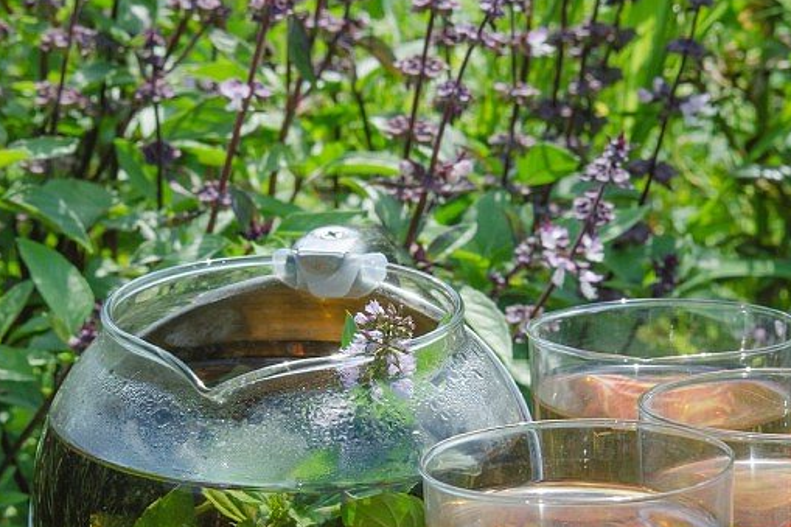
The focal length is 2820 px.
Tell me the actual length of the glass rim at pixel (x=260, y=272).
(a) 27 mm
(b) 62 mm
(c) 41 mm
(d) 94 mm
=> (d)
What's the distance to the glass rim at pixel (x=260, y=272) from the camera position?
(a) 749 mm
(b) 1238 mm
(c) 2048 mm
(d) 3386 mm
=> (a)
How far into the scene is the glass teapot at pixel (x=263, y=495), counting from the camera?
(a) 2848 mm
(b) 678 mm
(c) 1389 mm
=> (b)
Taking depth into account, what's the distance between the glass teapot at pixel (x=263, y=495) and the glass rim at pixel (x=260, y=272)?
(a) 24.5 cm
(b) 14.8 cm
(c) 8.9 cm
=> (c)
